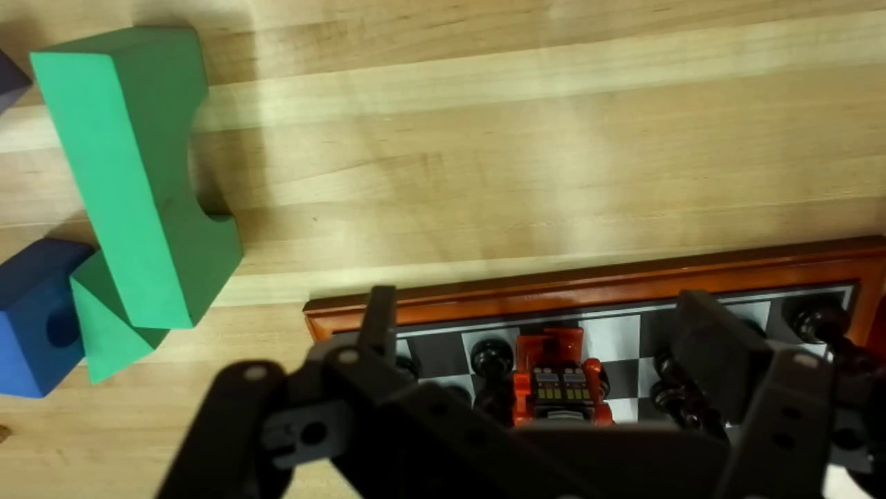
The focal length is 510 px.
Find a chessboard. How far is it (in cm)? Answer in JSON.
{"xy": [589, 296], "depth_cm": 33.4}
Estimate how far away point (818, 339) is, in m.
0.321
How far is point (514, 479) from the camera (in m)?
0.071
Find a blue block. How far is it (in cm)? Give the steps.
Position in the image: (34, 328)
Edge pixels: (33, 398), (49, 238)
Apparent size = sqrt((49 - 33)^2 + (398 - 238)^2) = 161 px
Real size: about 10.6 cm
Depth = focal length * real size / apparent size = 510 * 10.6 / 161 = 33.6 cm
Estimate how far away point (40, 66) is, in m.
0.215
